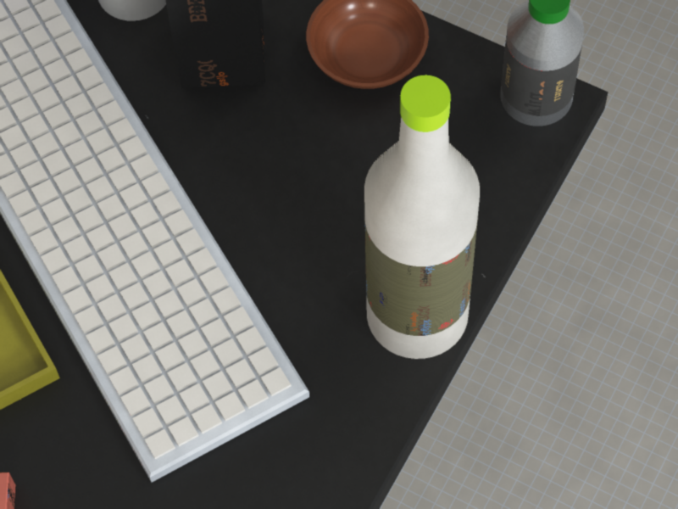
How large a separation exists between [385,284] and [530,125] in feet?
0.810

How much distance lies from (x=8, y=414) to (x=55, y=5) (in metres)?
0.350

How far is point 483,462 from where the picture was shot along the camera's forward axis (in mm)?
1978

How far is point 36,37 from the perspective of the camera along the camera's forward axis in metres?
1.471

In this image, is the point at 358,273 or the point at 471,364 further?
the point at 471,364

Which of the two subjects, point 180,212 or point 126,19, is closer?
point 180,212

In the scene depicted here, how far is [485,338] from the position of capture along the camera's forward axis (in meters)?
2.046

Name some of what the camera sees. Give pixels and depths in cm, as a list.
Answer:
- keyboard (126, 251): 138.0 cm

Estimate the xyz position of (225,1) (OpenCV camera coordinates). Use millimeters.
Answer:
(-85, -188, 1362)

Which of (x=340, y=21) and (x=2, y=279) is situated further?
(x=340, y=21)

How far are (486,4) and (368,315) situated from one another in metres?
0.979

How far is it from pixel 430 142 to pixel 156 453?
33.4 cm

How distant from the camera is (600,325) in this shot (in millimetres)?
2050

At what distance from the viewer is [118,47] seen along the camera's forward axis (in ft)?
4.871

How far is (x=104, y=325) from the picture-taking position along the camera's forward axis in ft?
4.447

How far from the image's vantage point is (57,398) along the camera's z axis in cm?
134.4

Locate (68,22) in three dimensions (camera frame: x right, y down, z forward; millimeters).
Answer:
(-219, -187, 1480)

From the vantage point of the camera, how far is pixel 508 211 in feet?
4.618
